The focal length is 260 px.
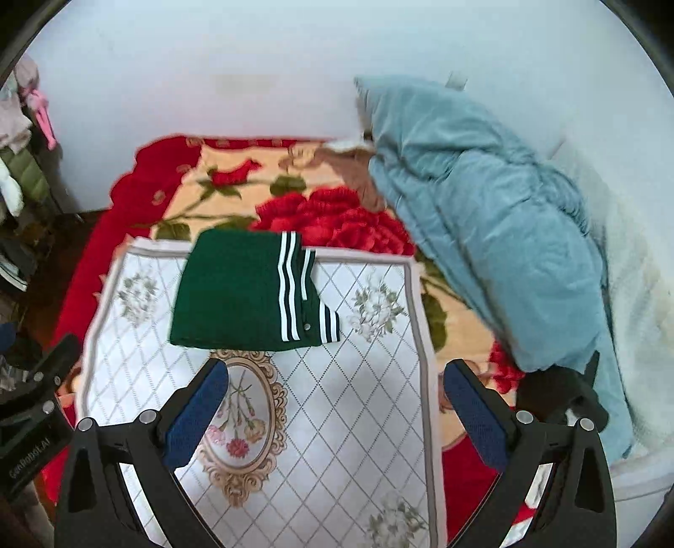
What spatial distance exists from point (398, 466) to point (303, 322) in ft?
1.325

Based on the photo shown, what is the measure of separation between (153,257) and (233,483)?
647 millimetres

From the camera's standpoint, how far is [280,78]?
728mm

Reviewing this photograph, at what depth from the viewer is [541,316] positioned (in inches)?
21.80

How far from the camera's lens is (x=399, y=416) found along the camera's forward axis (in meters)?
0.564

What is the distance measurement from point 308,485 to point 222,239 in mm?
640

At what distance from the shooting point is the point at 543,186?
683 millimetres

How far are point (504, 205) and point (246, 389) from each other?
767mm

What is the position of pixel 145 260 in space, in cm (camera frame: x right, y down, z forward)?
(-59.8, -6.8, 64.4)

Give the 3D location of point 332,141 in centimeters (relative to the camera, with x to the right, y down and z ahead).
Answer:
(-5.7, -57.1, 99.6)

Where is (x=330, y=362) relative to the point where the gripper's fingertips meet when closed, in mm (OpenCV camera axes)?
(-40, 145, 476)

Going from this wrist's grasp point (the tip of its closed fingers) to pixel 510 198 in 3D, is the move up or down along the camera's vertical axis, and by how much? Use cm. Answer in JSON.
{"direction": "up", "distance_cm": 26.2}

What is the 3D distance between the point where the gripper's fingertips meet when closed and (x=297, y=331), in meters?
0.491

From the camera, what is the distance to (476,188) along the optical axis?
63.1 cm

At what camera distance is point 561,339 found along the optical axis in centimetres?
53.5

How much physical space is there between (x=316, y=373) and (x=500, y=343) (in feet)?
1.699

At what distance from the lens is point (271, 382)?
22.03 inches

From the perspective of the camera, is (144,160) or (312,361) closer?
(312,361)

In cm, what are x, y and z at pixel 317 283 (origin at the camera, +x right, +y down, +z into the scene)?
(-7.5, 0.3, 69.8)

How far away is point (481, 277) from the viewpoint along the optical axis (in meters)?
0.661

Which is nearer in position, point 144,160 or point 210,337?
point 210,337

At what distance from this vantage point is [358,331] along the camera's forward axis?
65.3 centimetres

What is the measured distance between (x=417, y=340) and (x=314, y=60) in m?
0.941

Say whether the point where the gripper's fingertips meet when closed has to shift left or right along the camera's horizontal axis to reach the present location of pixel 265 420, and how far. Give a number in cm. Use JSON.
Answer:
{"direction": "left", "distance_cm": 17.7}

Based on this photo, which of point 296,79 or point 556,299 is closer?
point 556,299
